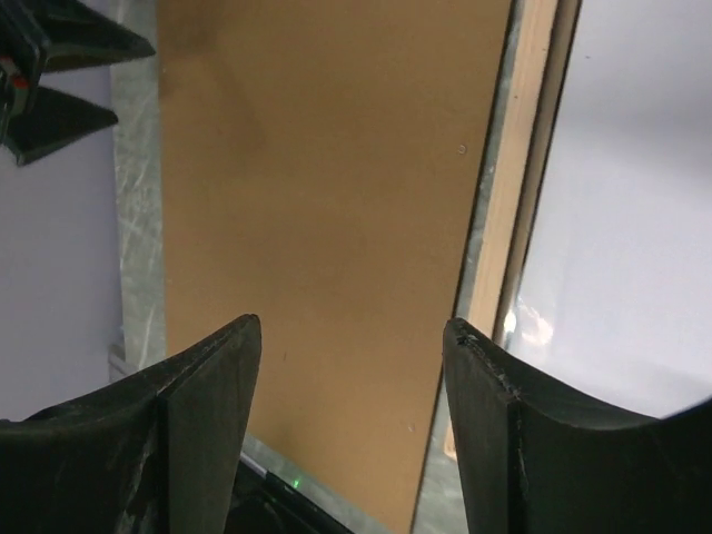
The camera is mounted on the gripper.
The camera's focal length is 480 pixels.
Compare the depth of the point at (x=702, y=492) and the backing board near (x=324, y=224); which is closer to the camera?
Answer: point at (x=702, y=492)
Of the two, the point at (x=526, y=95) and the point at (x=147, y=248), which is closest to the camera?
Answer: point at (x=526, y=95)
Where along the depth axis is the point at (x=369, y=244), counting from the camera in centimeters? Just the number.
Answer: 32.5
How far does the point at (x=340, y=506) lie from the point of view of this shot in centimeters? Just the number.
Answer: 40.3
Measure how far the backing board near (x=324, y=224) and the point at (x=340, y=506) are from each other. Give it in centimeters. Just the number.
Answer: 23.8
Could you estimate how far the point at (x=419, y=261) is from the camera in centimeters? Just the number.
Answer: 30.4
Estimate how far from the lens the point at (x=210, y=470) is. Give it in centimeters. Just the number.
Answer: 10.3
